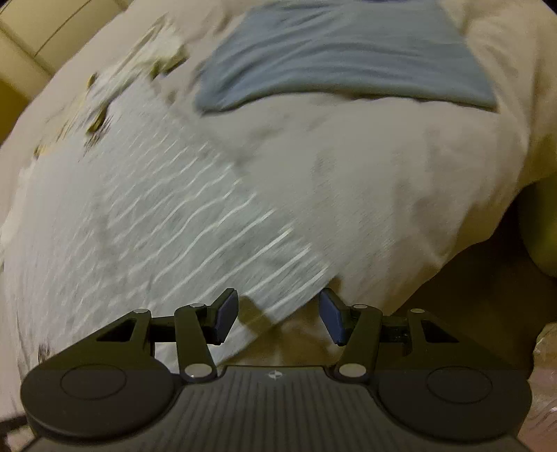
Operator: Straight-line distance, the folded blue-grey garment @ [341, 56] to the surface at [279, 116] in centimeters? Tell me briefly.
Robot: The distance from the folded blue-grey garment @ [341, 56] to the surface at [279, 116] is 8.2 cm.
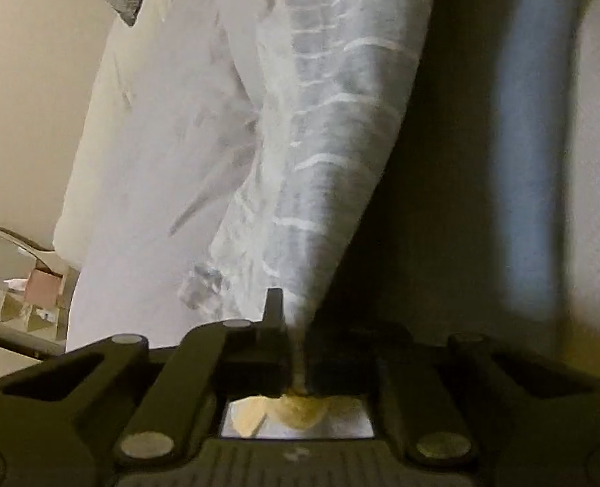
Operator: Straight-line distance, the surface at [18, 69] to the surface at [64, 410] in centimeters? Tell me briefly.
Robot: The distance from the surface at [18, 69] to the surface at [64, 410] is 128.0 cm.
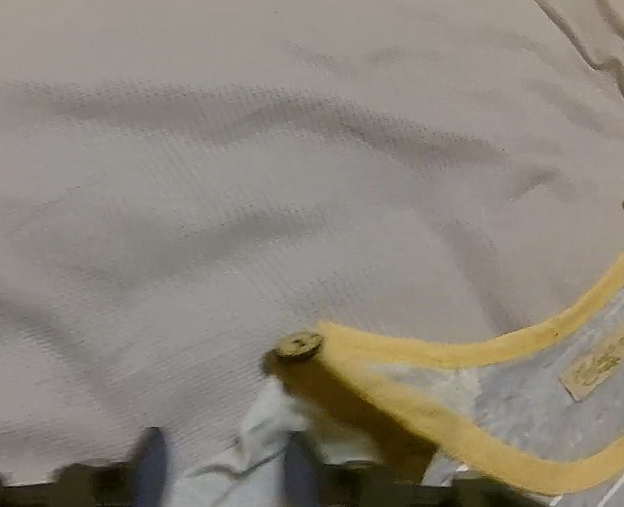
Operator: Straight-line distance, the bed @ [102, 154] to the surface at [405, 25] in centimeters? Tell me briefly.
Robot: The distance from the bed @ [102, 154] to the surface at [405, 25] is 22.0 cm.
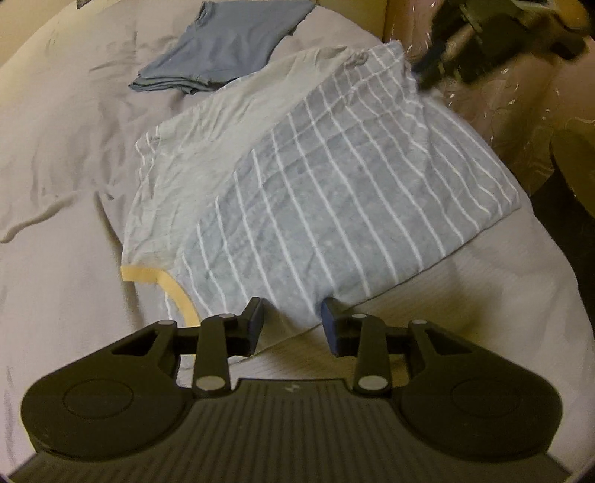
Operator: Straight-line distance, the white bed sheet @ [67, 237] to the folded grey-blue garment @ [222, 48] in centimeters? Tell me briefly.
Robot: The distance from the white bed sheet @ [67, 237] to the folded grey-blue garment @ [222, 48] is 31.4 cm.
